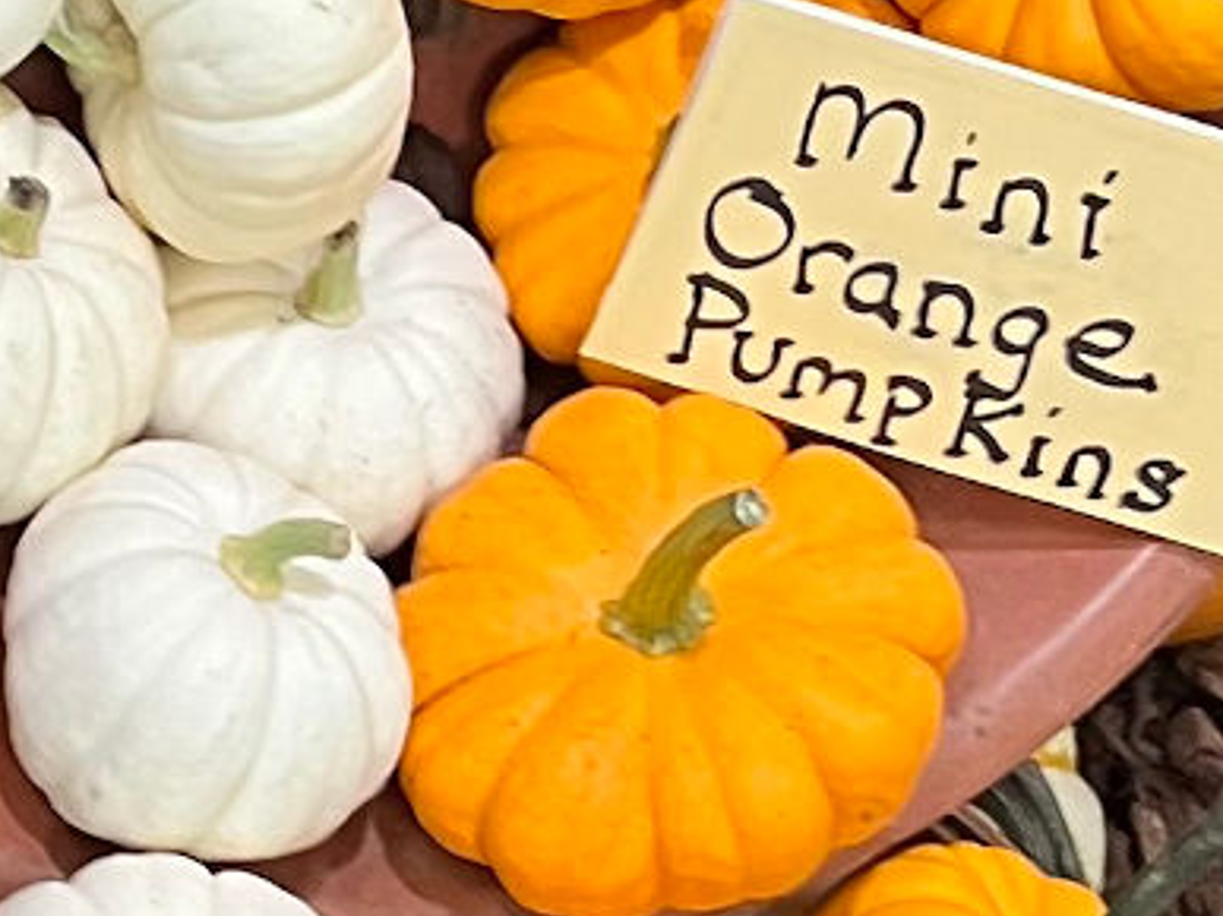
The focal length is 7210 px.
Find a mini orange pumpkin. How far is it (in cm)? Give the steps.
Location: (668, 658)
Edges: (402, 747), (946, 563)
Size in pixels = √((946 − 402)² + (747 − 563)²) = 574 px
Physical size ≈ 12.5 cm
Distance = focal length × physical size ÷ size in pixels = 7210 × 12.5 ÷ 574 = 157.0 cm
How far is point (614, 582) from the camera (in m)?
1.579
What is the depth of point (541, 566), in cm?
157.9
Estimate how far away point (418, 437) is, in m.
1.589
